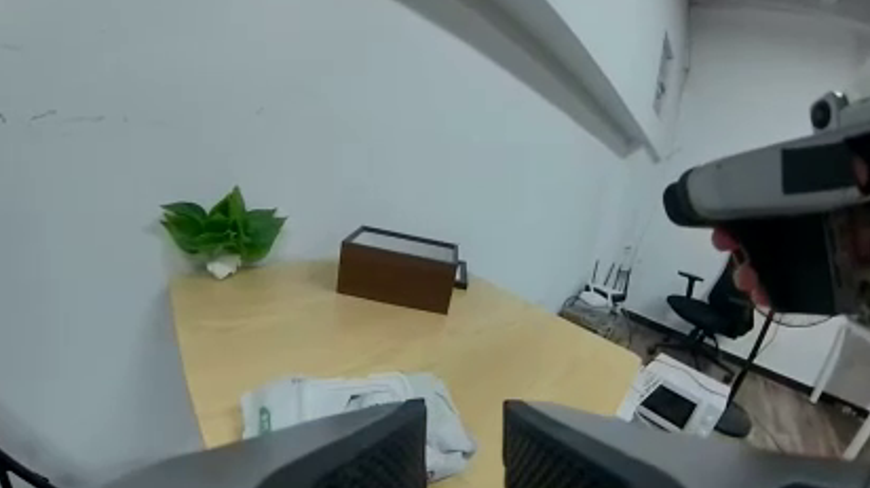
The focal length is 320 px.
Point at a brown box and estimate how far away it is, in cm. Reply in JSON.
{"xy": [400, 269], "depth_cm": 53.8}
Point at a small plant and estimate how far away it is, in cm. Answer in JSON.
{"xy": [227, 235], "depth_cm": 45.3}
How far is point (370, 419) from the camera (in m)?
0.09
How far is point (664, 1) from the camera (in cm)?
161.3
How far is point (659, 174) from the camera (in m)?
2.61
